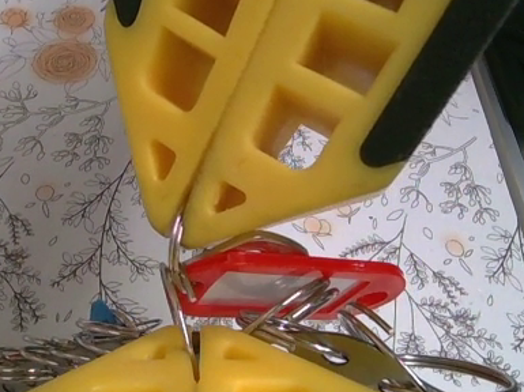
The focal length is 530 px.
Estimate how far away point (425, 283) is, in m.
0.244
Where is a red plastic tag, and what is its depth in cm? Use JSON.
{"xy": [238, 279], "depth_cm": 9.6}
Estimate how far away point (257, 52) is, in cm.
7.4
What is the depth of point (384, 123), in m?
0.068
